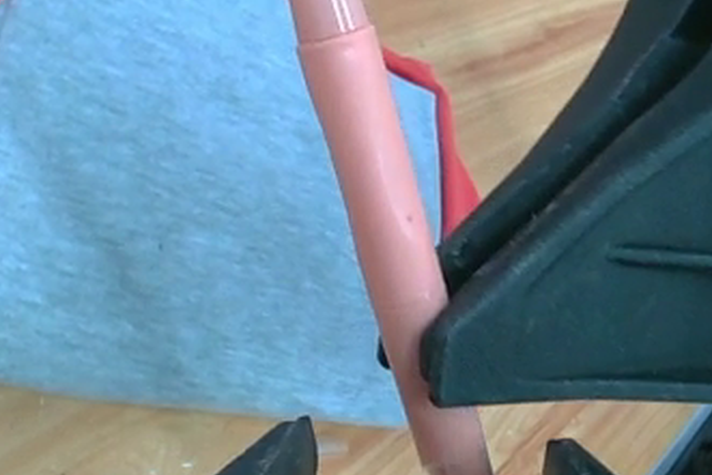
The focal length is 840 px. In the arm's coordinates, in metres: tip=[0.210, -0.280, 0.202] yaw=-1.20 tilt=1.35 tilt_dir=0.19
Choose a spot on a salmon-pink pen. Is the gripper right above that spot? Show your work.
Salmon-pink pen: pixel (338, 44)
Spot straight below the gripper: (426, 447)
Gap right in the image ≈ -0.047 m
Gap up in the image ≈ 0.033 m
Image right, in the arm's axes = (cos(yaw), sin(yaw)) = (cos(-1.20), sin(-1.20)) = (0.362, -0.932)
Image up, in the arm's axes = (-sin(yaw), cos(yaw)) = (0.932, 0.362)
Move = gap right * image right + gap up * image up = -0.047 * (0.362, -0.932) + 0.033 * (0.932, 0.362) = (0.014, 0.056) m
Goal = tip + move = (0.210, -0.280) + (0.014, 0.056) = (0.224, -0.224) m
Distance to move = sqrt(0.014^2 + 0.056^2) = 0.058 m
Lined up (within 0.02 m)? 0.058 >= 0.02, so no
